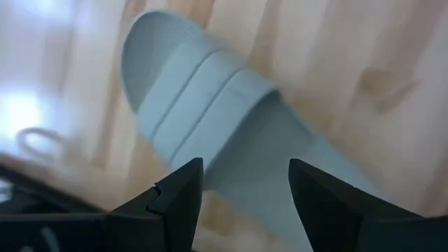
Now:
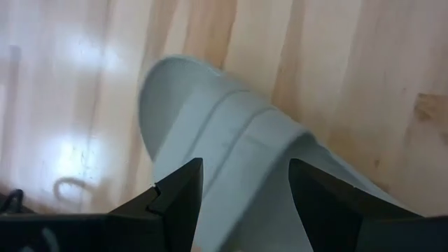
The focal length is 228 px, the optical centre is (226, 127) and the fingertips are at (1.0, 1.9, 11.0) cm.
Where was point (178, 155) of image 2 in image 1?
[161, 107]
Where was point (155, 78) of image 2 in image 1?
[139, 33]
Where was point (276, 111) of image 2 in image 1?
[253, 69]
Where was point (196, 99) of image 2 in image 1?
[182, 54]
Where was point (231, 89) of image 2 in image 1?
[215, 46]
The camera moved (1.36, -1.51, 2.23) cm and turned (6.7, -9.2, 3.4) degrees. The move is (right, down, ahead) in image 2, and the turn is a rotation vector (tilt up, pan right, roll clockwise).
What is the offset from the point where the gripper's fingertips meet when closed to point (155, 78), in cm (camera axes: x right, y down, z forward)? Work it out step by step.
In image 1: (139, 33)
Lens distortion: small
Corrected for the turn = (139, 33) rotated by (-6.7, 9.2, -3.4) degrees = (177, 70)
Parallax in x = 177 − 155 = 22 px
Pixels from centre = 177 − 226 = -49 px
Depth = (focal length × move right − pixels from centre × move ahead) / parallax = (228 × 1.36 − (-49) × 2.23) / 22 = (310.08 − (-109.27)) / 22 = 419.35 / 22 = 19.1 cm
Right of the camera = (x − centre x) × depth / focal length = (155 − 226) × 19.1 / 228 = -5.9 cm
Down from the camera = (y − centre y) × depth / focal length = (78 − 127) × 19.1 / 228 = -4.1 cm
From the fingertips = (right, down, depth) − fingertips = (-5.9, -4.1, 19.1) − (1.0, 1.9, 11.0) = (-6.9, -6.0, 8.1) cm
If I closed now, would that point be between the fingertips? no
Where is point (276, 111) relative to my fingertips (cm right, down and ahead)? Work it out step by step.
In image 1: (253, 69)
Lens distortion: small
Corrected for the turn = (253, 69) rotated by (-6.7, 9.2, -3.4) degrees = (287, 93)
Parallax in y = 93 − 111 = -18 px
Pixels from centre = 93 − 127 = -34 px
Depth = (focal length × move down − pixels from centre × move ahead) / parallax = (228 × (-1.51) − (-34) × 2.23) / (-18) = (-344.28 − (-75.82)) / (-18) = -268.46 / (-18) = 14.9 cm
Right of the camera = (x − centre x) × depth / focal length = (276 − 226) × 14.9 / 228 = 3.3 cm
Down from the camera = (y − centre y) × depth / focal length = (111 − 127) × 14.9 / 228 = -1.0 cm
From the fingertips = (right, down, depth) − fingertips = (3.3, -1.0, 14.9) − (1.0, 1.9, 11.0) = (2.3, -2.9, 3.9) cm
If I closed now, would that point be between the fingertips? no
